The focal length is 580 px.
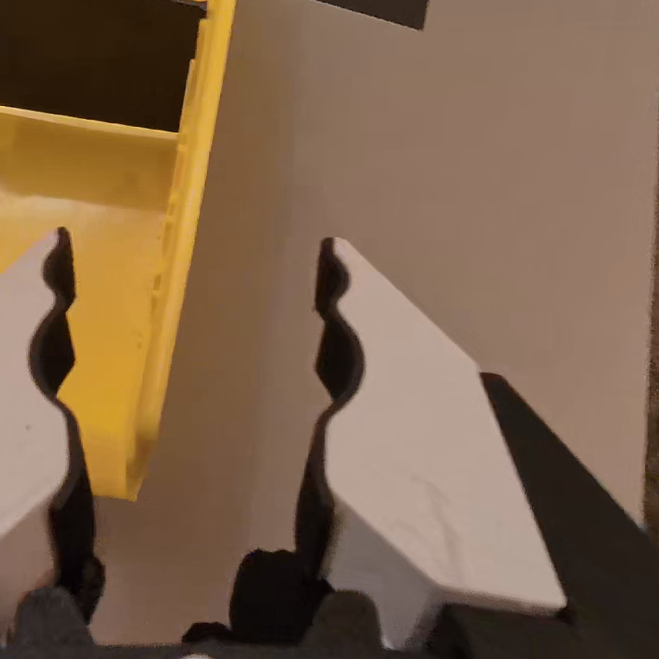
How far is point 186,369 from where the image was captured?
0.730ft

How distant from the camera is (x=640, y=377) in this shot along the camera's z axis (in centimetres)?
27.3

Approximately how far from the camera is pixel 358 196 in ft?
0.86

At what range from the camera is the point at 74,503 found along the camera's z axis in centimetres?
6.8

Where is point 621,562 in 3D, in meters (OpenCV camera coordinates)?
(0.030, 0.025, 0.076)

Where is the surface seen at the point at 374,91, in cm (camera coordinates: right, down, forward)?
(1.7, -11.3, 27.9)

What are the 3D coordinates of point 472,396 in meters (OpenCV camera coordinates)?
(0.019, 0.010, 0.095)

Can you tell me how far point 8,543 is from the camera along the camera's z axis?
6.0cm

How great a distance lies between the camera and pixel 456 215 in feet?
0.89

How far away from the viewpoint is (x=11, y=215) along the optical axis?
0.704 feet

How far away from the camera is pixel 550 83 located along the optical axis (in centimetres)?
30.5

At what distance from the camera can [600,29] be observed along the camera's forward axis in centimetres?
32.2
